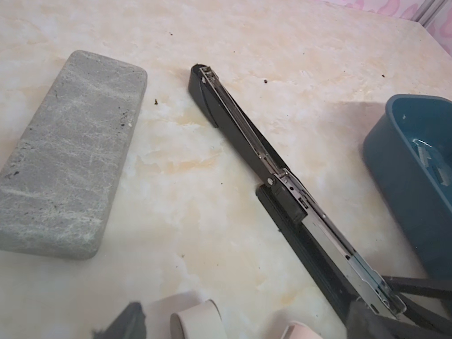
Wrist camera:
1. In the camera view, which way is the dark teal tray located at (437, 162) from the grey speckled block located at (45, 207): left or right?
right
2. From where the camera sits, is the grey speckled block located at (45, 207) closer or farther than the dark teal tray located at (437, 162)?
closer
